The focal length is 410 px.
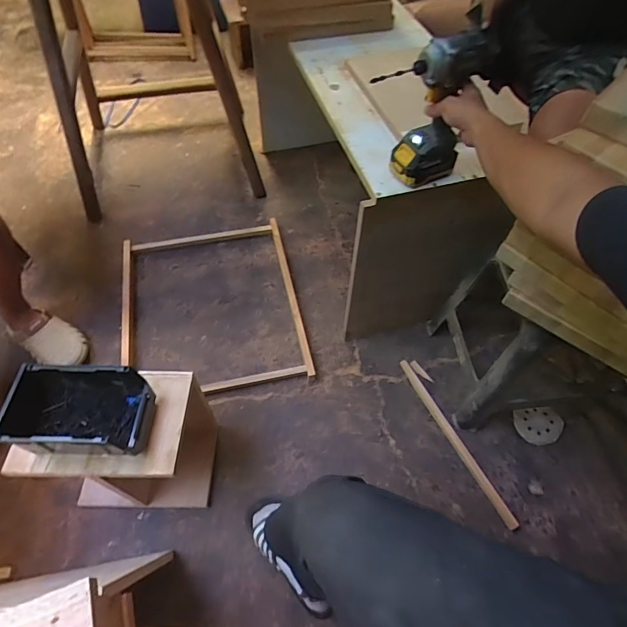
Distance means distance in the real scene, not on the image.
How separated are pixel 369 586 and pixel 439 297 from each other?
0.90 meters

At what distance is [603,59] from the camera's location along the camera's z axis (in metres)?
1.05

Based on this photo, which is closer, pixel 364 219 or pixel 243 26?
pixel 364 219

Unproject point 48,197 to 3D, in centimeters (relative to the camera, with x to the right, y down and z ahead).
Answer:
(-101.9, -44.8, 159.3)

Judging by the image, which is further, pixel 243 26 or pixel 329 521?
pixel 243 26

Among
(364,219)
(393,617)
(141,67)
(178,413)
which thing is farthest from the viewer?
(141,67)

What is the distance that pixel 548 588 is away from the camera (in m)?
0.43

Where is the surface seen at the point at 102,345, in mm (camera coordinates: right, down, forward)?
(-618, 93, 1208)

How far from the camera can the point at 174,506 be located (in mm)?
960

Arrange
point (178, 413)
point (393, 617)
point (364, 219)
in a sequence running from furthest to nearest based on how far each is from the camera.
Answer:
1. point (364, 219)
2. point (178, 413)
3. point (393, 617)

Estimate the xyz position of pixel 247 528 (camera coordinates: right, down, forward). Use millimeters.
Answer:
(-151, 492, 948)

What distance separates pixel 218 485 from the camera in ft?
3.25

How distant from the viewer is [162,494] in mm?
942

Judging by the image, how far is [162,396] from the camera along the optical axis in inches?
31.20

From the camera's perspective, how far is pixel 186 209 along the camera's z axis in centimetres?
157.0

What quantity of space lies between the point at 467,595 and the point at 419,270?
795 millimetres

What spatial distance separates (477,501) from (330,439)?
1.261 ft

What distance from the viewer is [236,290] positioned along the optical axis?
1343mm

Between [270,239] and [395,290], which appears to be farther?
[270,239]

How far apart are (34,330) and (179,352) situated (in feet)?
1.28

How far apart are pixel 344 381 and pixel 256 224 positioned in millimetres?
685

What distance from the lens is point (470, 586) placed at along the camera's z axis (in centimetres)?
41.0

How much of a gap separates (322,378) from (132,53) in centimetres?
227.9
